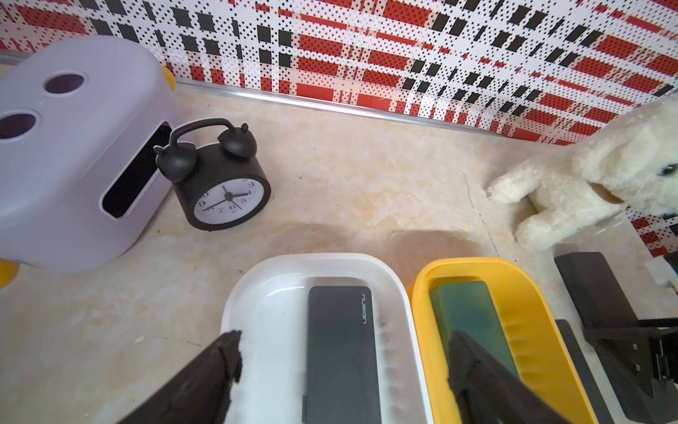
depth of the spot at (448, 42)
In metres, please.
Approximately 0.385 m
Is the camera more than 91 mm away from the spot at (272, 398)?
Yep
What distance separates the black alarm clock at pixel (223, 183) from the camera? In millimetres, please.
Approximately 223 mm
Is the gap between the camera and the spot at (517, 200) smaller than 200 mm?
Nope
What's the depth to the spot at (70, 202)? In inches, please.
Approximately 6.8 in
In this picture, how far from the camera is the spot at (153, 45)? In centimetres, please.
Approximately 36.0 cm
